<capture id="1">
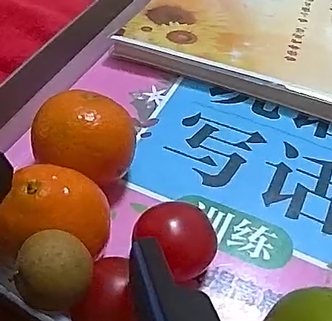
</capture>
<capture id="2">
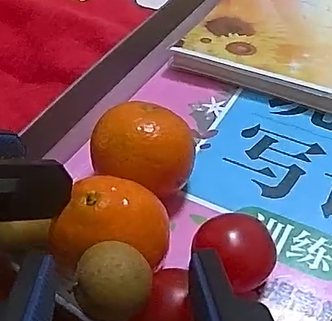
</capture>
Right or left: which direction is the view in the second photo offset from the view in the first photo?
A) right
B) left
B
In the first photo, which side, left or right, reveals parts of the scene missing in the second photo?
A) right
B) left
A
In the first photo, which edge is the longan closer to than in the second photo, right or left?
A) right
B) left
B
